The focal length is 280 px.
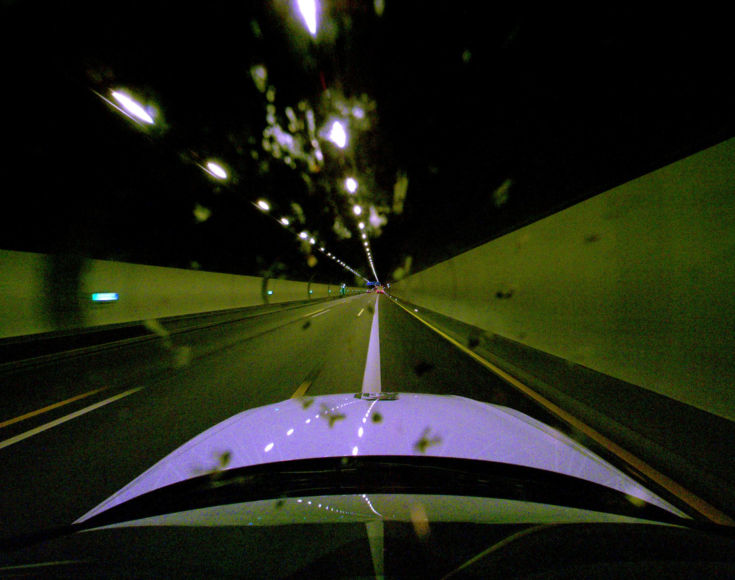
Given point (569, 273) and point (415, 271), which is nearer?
point (569, 273)

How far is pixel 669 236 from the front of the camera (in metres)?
3.72

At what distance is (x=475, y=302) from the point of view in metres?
10.9

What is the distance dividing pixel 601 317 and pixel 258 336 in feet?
29.9

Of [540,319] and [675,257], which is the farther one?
[540,319]

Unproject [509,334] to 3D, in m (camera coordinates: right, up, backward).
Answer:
(3.83, -1.29, -7.70)

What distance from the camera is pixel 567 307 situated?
223 inches

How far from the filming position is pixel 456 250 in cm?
1261

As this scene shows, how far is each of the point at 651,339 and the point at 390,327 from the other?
790 centimetres

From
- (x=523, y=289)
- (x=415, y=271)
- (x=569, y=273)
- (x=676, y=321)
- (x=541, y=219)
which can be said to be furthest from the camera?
(x=415, y=271)

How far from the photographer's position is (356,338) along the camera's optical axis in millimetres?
8913

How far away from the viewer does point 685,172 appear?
3.40 metres

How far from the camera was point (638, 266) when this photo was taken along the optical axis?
4179 millimetres

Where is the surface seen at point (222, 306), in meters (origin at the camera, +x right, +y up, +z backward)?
(-12.26, -1.48, -22.40)

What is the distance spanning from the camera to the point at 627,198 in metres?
4.20

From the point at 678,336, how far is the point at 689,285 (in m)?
0.66

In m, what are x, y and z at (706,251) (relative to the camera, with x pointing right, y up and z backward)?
(4.01, 0.44, -3.31)

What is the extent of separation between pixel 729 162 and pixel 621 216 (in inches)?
54.2

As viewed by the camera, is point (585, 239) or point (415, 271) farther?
point (415, 271)

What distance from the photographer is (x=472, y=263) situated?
11156 mm

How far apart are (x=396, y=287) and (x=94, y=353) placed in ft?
181

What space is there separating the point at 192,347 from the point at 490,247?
969 cm

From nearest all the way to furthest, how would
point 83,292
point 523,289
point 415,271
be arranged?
point 523,289 → point 83,292 → point 415,271
